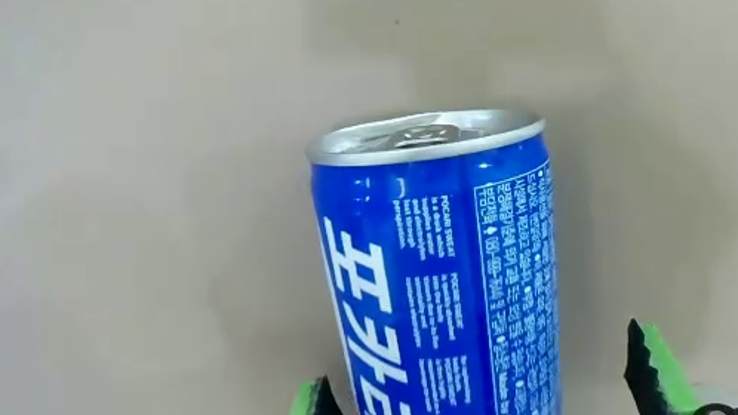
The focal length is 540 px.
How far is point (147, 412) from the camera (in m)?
0.157
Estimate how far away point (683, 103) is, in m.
0.144
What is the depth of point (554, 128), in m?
0.143
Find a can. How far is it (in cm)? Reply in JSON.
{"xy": [442, 335], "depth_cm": 10.0}
